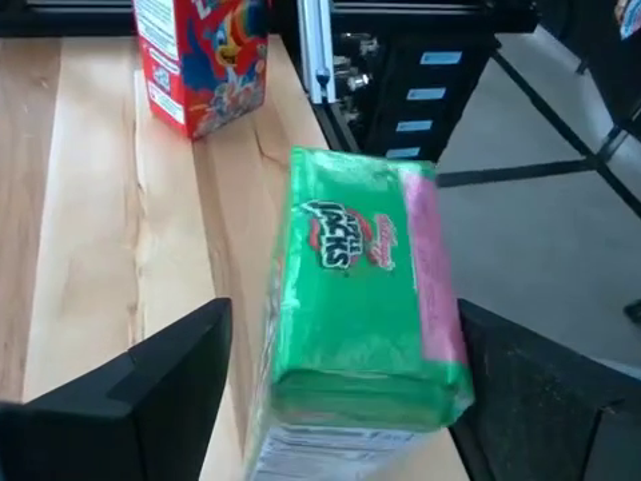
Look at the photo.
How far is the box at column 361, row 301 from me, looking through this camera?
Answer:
Its depth is about 9.2 cm.
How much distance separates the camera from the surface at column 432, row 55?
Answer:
I'd say 45.5 cm.
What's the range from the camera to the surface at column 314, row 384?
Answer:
It's roughly 8.2 cm from the lens.
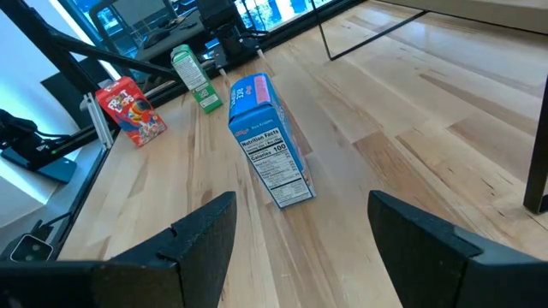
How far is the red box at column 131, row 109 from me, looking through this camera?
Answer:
Its depth is about 55.0 cm.
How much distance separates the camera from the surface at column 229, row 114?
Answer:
I'd say 24.0 cm.
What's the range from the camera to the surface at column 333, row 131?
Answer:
It's roughly 36.9 cm from the lens.
